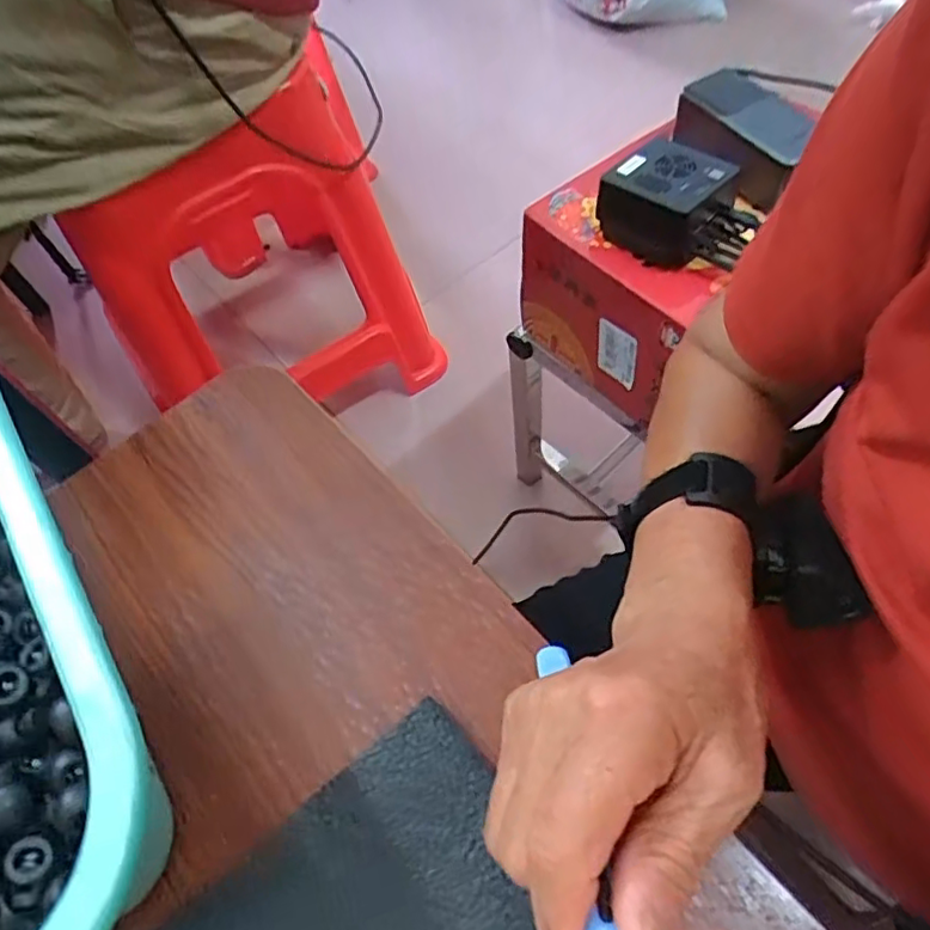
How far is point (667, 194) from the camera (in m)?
0.508
